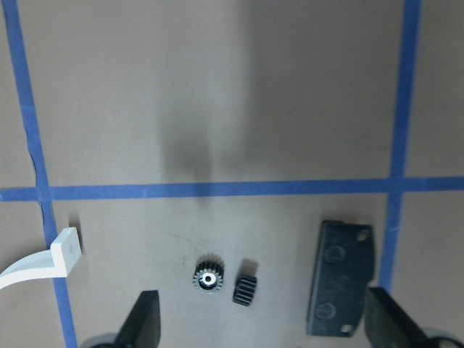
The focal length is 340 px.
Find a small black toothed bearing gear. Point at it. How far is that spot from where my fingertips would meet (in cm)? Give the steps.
Where the fingertips would meet: at (260, 295), depth ≈ 16.0 cm
Small black toothed bearing gear: at (245, 286), depth ≈ 24.0 cm
Forward = object depth − fingertip depth = 24.0 − 16.0 = 8.0 cm
Right of the fingertips ≈ -0.4 cm
Down from the fingertips ≈ 2.2 cm
Total distance = √(forward² + right² + down²) = √(8.0² + (-0.4)² + 2.2²) = 8.3 cm
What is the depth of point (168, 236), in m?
0.239
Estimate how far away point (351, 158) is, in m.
0.222
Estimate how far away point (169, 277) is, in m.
0.247
